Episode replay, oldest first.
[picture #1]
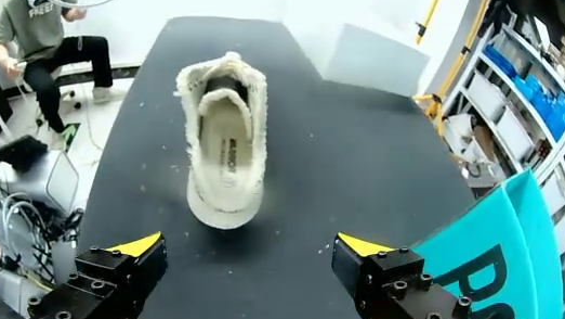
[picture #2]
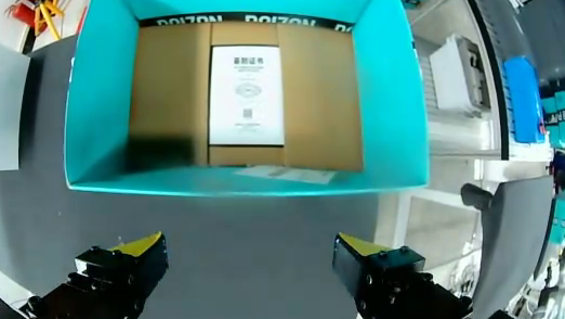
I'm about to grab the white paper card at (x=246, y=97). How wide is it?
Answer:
Around 4.4 inches across.
